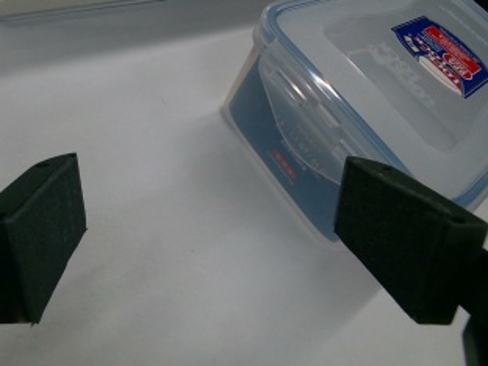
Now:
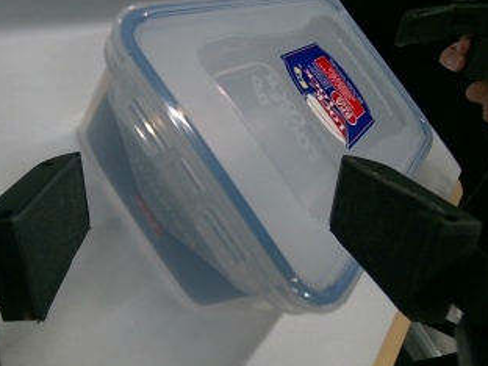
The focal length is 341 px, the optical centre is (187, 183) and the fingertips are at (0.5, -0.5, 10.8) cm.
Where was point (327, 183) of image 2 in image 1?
[446, 123]
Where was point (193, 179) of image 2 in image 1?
[329, 118]
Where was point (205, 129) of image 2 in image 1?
[335, 83]
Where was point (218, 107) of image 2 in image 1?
[344, 69]
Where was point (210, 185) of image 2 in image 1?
[343, 120]
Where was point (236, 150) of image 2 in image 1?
[364, 98]
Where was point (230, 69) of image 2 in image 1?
[351, 41]
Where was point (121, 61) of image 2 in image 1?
[268, 42]
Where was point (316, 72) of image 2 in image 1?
[426, 39]
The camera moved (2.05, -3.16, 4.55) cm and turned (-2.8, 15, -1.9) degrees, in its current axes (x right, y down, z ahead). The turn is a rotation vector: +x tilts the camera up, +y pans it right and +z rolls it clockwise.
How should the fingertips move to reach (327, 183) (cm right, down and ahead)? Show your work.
In image 1: (446, 123)
Lens distortion: small
Without the rotation = (446, 123) rotated by (2.8, -15, 1.9) degrees = (329, 121)
Parallax in y = 121 - 183 = -62 px
Pixels from centre = 121 - 183 = -62 px
Depth = (focal length * move down - pixels from centre * move ahead) / parallax = (341 * (-3.16) - (-62) * 4.55) / (-62) = (-1077.56 - (-282.1)) / (-62) = -795.46 / (-62) = 12.8 cm
Right of the camera = (x - centre x) * depth / focal length = (327 - 187) * 12.8 / 341 = 5.3 cm
Down from the camera = (y - centre y) * depth / focal length = (183 - 183) * 12.8 / 341 = 0.0 cm
From the fingertips = (right, down, depth) - fingertips = (5.3, 0.0, 12.8) - (0.5, -0.5, 10.8) = (4.8, 0.5, 2.0) cm
Between the fingers? no
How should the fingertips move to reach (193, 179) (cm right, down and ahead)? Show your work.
In image 1: (329, 118)
Lens distortion: small
Without the rotation = (329, 118) rotated by (2.8, -15, 1.9) degrees = (236, 109)
Parallax in y = 109 - 179 = -70 px
Pixels from centre = 109 - 183 = -74 px
Depth = (focal length * move down - pixels from centre * move ahead) / parallax = (341 * (-3.16) - (-74) * 4.55) / (-70) = (-1077.56 - (-336.7)) / (-70) = -740.86 / (-70) = 10.6 cm
Right of the camera = (x - centre x) * depth / focal length = (193 - 187) * 10.6 / 341 = 0.2 cm
Down from the camera = (y - centre y) * depth / focal length = (179 - 183) * 10.6 / 341 = -0.1 cm
From the fingertips = (right, down, depth) - fingertips = (0.2, -0.1, 10.6) - (0.5, -0.5, 10.8) = (-0.3, 0.4, -0.2) cm
Between the fingers? yes
